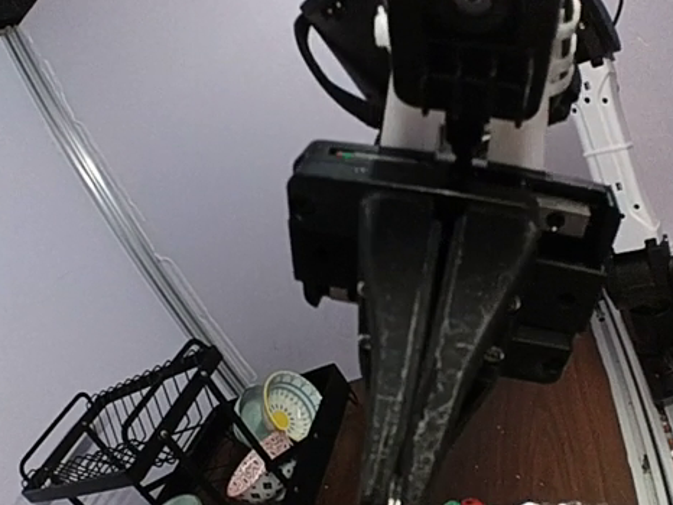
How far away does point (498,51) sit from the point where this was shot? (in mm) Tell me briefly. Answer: In camera coordinates, point (498,51) has a depth of 91 mm.
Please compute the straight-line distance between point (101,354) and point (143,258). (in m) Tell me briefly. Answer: Point (143,258) lies at a distance from point (101,354) of about 0.223 m.
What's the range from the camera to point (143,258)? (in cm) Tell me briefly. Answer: Measured from the camera, point (143,258) is 90.7 cm away.
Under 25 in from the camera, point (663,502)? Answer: Yes
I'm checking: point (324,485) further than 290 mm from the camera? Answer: Yes
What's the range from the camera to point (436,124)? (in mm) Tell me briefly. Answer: The distance between the lens and point (436,124) is 138 mm.
